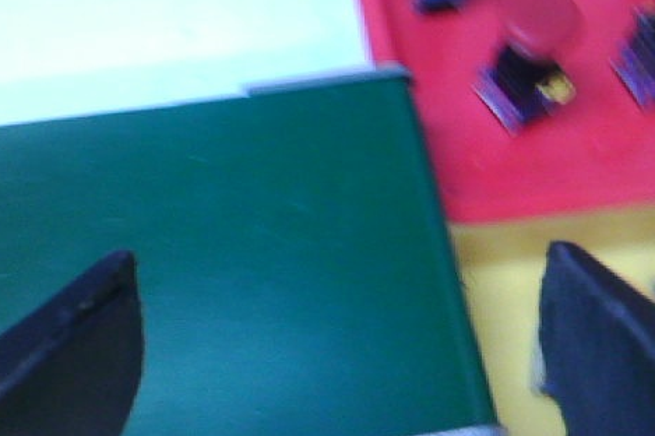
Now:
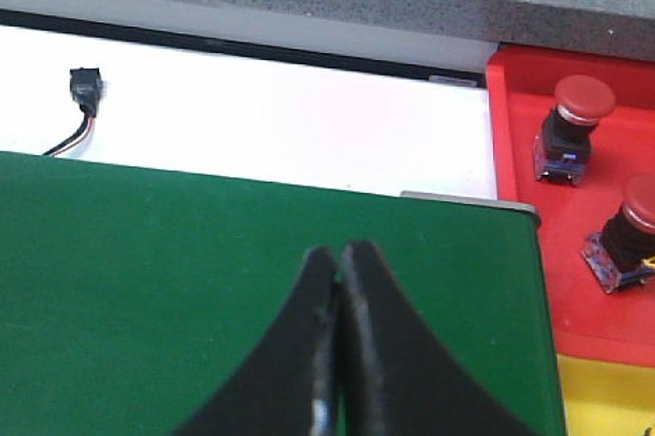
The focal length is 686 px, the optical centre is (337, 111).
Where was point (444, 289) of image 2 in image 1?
[312, 201]
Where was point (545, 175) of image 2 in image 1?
[421, 6]
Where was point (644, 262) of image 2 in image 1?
[542, 91]
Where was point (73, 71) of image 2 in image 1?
out of view
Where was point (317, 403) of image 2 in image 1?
on the gripper
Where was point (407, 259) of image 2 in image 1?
[261, 175]
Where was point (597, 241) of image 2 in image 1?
[488, 78]
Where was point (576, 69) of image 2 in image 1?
out of view
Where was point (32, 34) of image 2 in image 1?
out of view
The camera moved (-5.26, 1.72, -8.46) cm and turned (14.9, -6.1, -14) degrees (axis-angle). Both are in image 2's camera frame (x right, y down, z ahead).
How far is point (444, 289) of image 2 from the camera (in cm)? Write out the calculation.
Match in image 1: (312, 201)
Lens distortion: small
Corrected for the turn = (312, 201) rotated by (-14.9, 6.1, 14) degrees = (340, 391)
Parallax in x = 340 - 444 = -104 px
Pixels from centre = 340 - 337 = 3 px
Depth = (focal length * move right - pixels from centre * move ahead) / parallax = (686 * (-5.26) - 3 * (-8.46)) / (-104) = (-3608.36 - (-25.38)) / (-104) = -3582.98 / (-104) = 34.5 cm
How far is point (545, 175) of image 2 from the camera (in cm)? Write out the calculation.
Match in image 1: (421, 6)
Lens distortion: small
Corrected for the turn = (421, 6) rotated by (-14.9, 6.1, 14) degrees = (497, 217)
Parallax in x = 497 - 545 = -48 px
Pixels from centre = 497 - 337 = 160 px
Depth = (focal length * move right - pixels from centre * move ahead) / parallax = (686 * (-5.26) - 160 * (-8.46)) / (-48) = (-3608.36 - (-1353.6)) / (-48) = -2254.76 / (-48) = 47.0 cm
